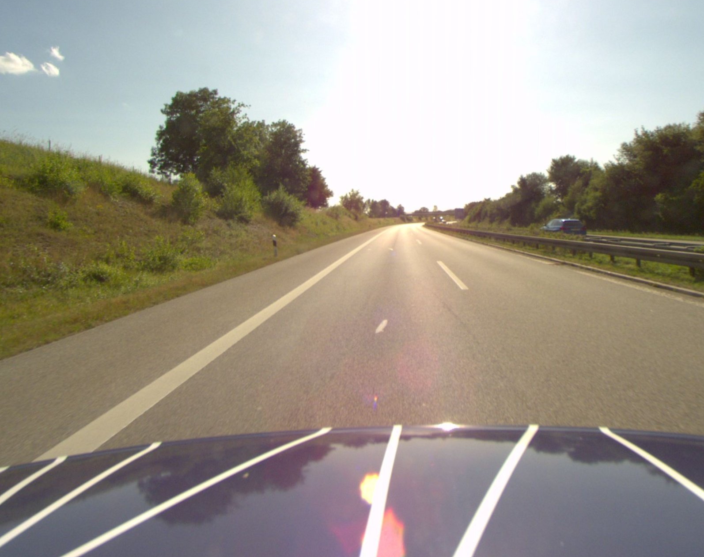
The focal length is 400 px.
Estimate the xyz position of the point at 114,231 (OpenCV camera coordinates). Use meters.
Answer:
(-8.58, -1.83, 15.83)

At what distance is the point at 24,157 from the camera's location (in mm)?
17742

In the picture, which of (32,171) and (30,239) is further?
(32,171)

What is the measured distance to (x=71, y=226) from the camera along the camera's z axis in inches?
581

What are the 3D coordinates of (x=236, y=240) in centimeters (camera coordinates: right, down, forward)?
(-637, -228, 2364)

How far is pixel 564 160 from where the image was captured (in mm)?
57620

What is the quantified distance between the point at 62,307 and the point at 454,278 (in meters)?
9.51

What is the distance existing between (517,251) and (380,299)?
469 inches

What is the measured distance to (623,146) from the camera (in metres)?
38.3

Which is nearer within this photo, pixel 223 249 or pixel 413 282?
pixel 413 282

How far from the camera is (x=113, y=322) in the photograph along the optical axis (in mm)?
7522

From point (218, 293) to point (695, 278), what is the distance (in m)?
10.8

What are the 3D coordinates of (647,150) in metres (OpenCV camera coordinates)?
(26.08, -11.15, 31.42)

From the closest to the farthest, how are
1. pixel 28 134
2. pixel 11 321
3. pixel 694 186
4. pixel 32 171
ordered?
pixel 11 321
pixel 32 171
pixel 28 134
pixel 694 186

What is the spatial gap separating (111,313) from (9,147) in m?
14.7

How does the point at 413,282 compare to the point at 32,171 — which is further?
the point at 32,171

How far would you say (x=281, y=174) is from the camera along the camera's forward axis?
4782 cm

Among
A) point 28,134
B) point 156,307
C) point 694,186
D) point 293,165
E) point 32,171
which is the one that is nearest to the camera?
point 156,307

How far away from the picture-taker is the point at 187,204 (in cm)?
2270

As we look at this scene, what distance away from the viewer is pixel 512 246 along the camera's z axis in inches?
780

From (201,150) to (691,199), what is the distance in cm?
4227

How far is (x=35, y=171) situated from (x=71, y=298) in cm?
952

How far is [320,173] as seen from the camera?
63711mm
